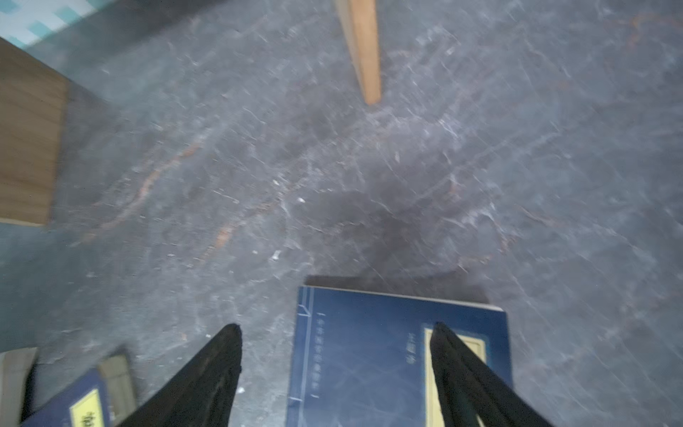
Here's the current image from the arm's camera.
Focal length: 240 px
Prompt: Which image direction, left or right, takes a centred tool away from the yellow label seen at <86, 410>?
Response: Right.

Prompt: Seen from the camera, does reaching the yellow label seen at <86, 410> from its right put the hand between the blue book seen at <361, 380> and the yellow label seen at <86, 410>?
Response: Yes.

